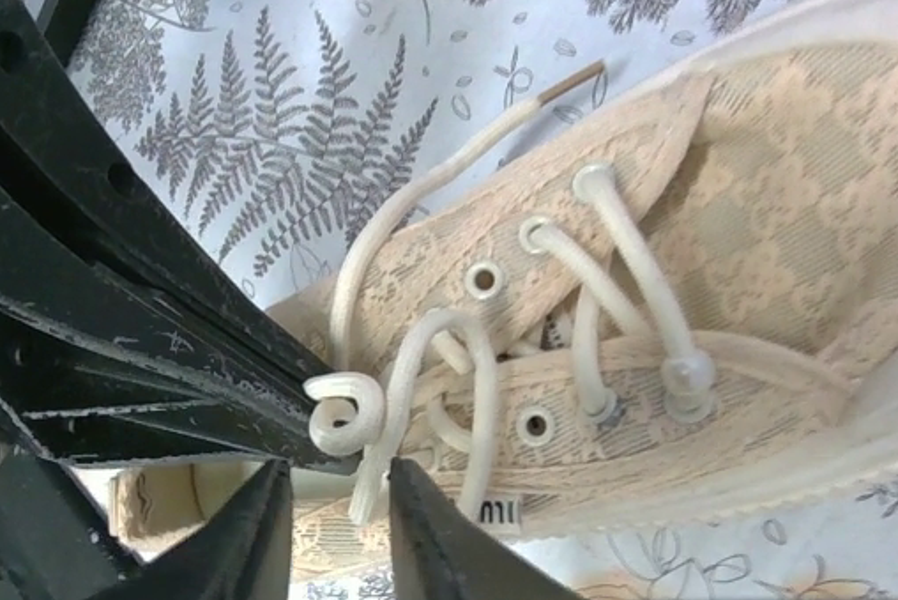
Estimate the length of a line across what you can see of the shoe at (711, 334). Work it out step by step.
Physical size ≈ 9.0 cm
Opposite edges: (637, 89), (764, 507)
Size in pixels = √((764 − 637)² + (507 − 89)²) = 437 px
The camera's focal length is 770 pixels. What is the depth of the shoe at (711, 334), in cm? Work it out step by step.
Distance = focal length × physical size / size in pixels = 770 × 9.0 / 437 = 15.9 cm
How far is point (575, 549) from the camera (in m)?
0.215
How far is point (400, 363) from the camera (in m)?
0.171
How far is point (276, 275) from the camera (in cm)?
29.0
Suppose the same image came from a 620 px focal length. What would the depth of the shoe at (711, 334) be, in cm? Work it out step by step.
Distance = focal length × physical size / size in pixels = 620 × 9.0 / 437 = 12.8 cm
